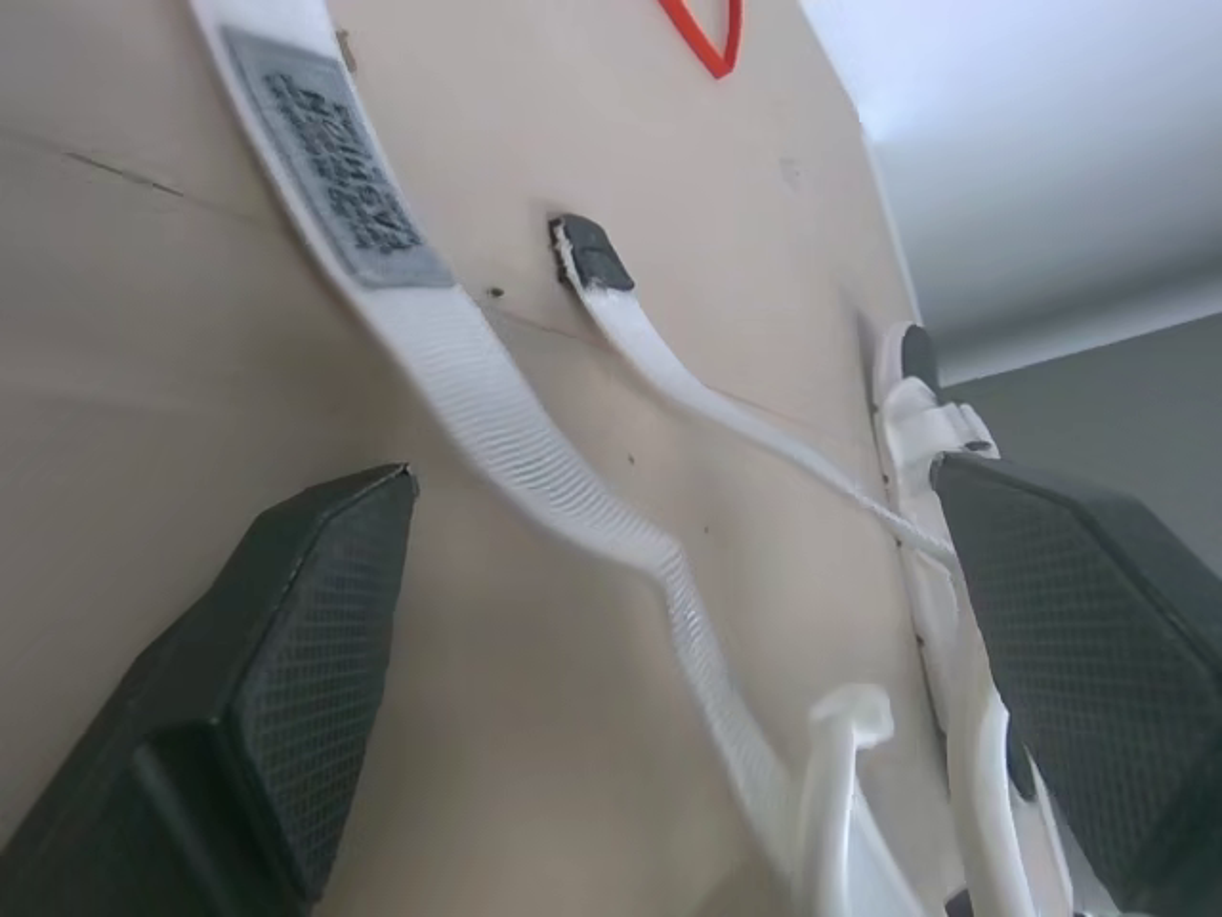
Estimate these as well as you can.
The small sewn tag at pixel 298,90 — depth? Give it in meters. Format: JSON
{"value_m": 0.103}
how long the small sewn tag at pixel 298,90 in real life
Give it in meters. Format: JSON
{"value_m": 0.036}
